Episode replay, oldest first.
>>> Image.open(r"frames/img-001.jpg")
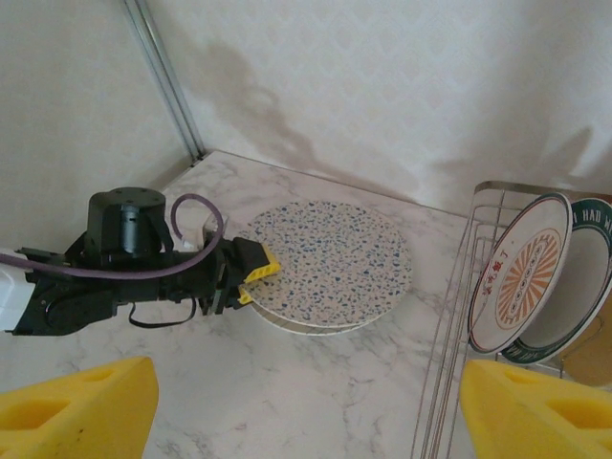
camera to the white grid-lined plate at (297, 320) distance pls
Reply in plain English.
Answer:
44.7 cm from the camera.
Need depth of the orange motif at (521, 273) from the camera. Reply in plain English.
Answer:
I'd estimate 39.3 cm.
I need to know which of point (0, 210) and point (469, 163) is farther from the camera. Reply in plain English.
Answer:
Point (0, 210) is farther.
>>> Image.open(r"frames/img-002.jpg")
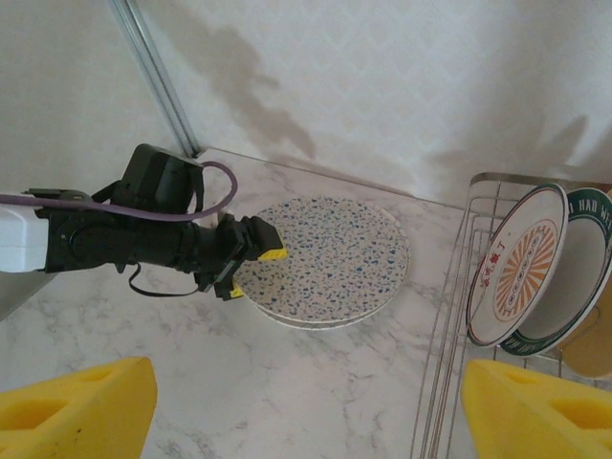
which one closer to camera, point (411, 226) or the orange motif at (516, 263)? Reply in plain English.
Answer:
Closer: the orange motif at (516, 263)
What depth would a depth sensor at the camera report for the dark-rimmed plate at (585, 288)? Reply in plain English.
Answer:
Roughly 30.3 cm.
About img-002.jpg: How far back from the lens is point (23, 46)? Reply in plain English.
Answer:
Approximately 59.3 cm.
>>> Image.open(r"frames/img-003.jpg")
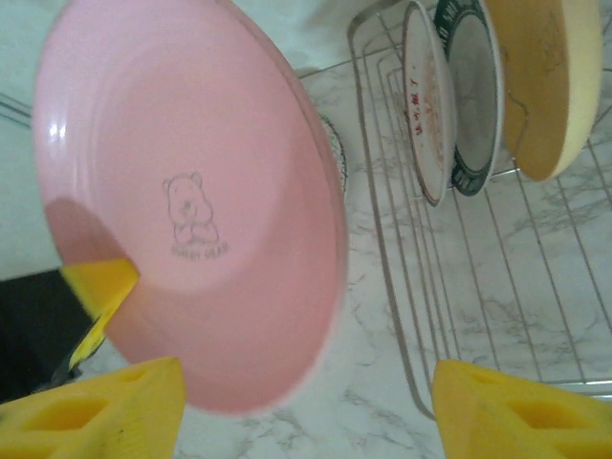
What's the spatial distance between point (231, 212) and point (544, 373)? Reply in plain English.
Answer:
~32.5 cm
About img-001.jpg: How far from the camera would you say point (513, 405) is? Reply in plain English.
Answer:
I'd estimate 7.1 cm.
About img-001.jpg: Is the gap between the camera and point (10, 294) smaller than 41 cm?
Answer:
yep
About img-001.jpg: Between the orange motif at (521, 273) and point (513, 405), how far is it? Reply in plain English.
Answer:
Roughly 37.2 cm in a straight line.
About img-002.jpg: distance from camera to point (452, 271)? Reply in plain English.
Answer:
It's roughly 51.5 cm from the lens.
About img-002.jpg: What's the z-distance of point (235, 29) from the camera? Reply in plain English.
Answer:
About 59.2 cm.
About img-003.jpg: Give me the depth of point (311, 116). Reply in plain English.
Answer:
Estimated at 11.7 cm.
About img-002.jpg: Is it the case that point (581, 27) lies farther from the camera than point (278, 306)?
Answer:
nope
